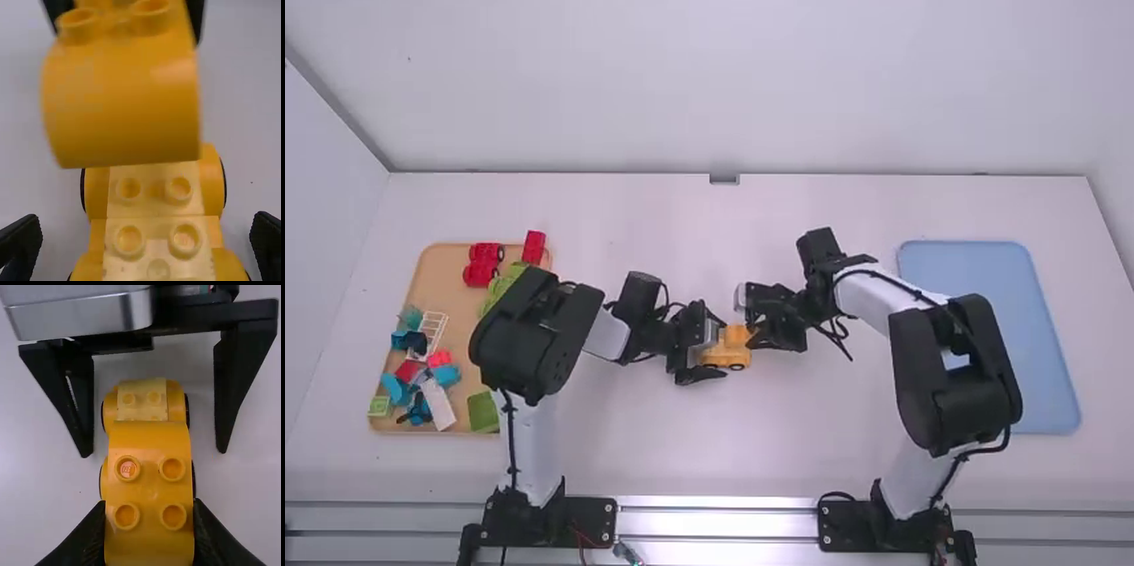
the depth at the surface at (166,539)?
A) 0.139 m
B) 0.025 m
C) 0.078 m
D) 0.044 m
C)

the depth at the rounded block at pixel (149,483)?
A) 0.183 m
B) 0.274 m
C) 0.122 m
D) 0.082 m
D)

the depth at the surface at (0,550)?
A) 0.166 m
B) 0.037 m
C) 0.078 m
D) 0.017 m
A)

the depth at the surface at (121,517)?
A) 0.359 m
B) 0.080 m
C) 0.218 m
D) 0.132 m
B)

